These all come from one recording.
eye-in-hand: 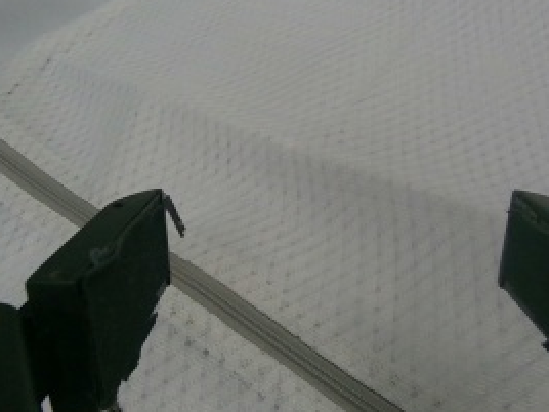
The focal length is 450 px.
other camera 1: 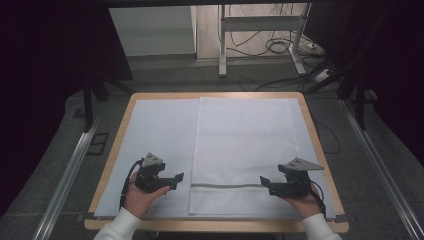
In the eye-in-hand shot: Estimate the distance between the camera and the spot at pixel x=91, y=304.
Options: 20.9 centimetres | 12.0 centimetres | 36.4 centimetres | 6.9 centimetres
6.9 centimetres
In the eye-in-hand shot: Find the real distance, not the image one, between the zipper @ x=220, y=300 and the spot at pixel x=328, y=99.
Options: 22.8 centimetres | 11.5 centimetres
11.5 centimetres
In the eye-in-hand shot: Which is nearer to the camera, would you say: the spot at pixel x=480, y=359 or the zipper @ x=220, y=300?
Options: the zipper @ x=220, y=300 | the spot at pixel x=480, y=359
the spot at pixel x=480, y=359
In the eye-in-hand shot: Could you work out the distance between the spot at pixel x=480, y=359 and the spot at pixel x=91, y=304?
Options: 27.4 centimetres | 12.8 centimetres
12.8 centimetres
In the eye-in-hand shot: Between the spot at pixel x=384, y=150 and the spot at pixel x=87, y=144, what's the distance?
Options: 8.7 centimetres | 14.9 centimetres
14.9 centimetres
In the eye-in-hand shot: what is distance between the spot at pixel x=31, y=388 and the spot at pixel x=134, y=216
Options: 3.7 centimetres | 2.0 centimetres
3.7 centimetres
